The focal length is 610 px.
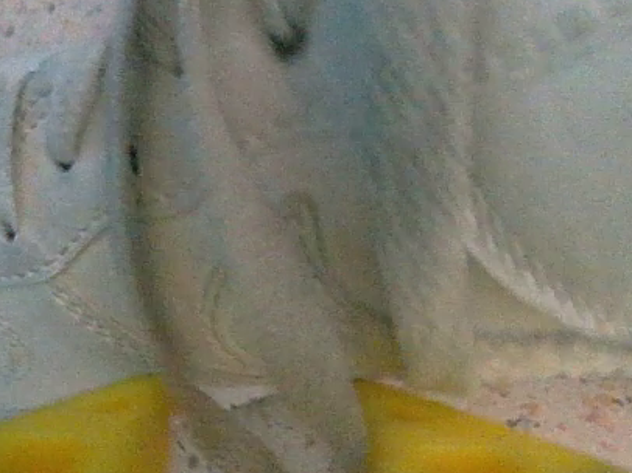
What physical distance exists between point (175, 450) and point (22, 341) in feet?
0.228

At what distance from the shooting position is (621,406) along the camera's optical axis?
0.131m

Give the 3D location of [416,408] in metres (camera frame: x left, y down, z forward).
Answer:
(-0.013, 0.022, 0.082)

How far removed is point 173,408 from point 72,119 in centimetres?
4.3

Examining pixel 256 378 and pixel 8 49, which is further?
pixel 8 49

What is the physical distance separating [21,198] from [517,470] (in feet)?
0.221

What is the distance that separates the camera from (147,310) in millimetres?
77

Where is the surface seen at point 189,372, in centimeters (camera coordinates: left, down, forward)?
(1.8, 1.9, 8.6)

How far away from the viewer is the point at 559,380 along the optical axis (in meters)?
0.134

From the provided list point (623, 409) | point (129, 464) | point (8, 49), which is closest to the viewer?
point (129, 464)

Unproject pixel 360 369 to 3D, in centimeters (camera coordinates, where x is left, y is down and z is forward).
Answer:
(-0.6, 1.8, 8.4)

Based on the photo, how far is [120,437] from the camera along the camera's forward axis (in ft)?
0.231

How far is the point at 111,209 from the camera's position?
70 mm

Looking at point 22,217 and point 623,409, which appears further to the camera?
point 623,409

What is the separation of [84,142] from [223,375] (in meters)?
0.037

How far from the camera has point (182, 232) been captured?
70mm

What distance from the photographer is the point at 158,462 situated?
78 mm

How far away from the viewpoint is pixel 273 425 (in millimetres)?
142

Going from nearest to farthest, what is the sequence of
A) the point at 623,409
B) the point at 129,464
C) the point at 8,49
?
1. the point at 129,464
2. the point at 623,409
3. the point at 8,49

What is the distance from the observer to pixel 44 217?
7.4 centimetres

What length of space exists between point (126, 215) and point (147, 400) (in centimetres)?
2.6

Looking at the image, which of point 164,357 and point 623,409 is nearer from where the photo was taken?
point 164,357
